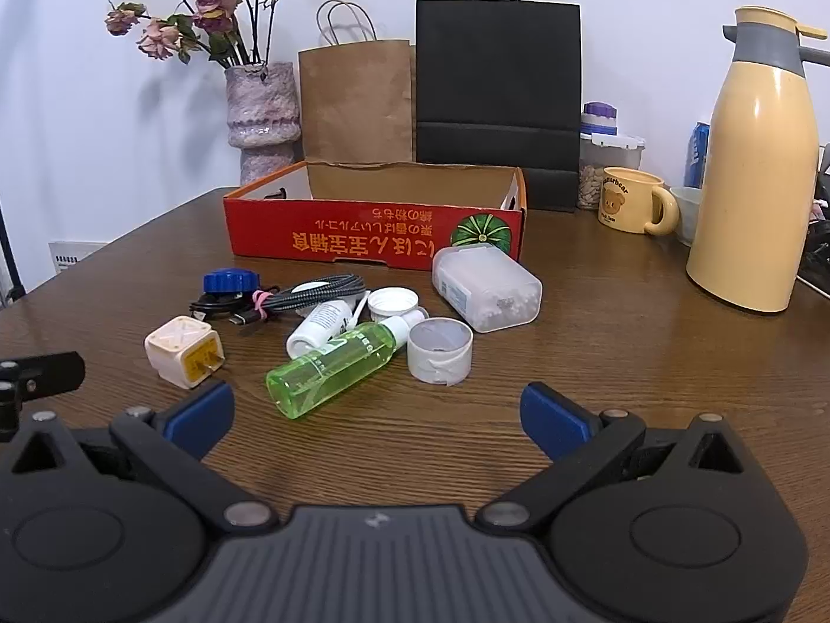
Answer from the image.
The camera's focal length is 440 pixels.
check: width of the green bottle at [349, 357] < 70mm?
Yes.
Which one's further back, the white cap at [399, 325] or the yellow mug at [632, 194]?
The yellow mug.
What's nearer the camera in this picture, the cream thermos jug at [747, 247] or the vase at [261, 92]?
The cream thermos jug.
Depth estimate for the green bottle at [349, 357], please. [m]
0.271m.
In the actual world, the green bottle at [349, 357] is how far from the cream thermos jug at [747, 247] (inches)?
15.6in.
